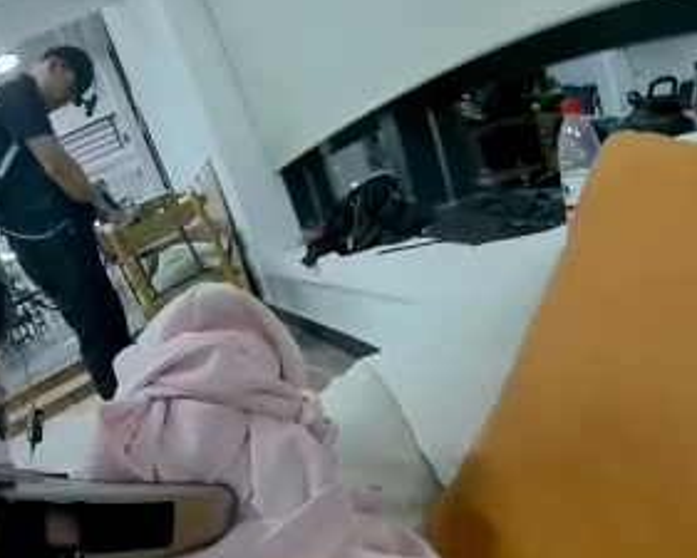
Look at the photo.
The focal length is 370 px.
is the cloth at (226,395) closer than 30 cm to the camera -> yes
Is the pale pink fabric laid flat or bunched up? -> Bunched up
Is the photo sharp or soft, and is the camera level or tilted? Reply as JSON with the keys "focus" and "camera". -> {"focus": "soft", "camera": "tilted"}
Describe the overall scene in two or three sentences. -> The tilted view shows an indoor room with a bunched pale pink cloth in the foreground and a large orange-brown surface on the right. On the left, a person in dark clothes stands looking down beside a wooden frame. Dark fabric items and a clear plastic bottle sit on a white surface further back.
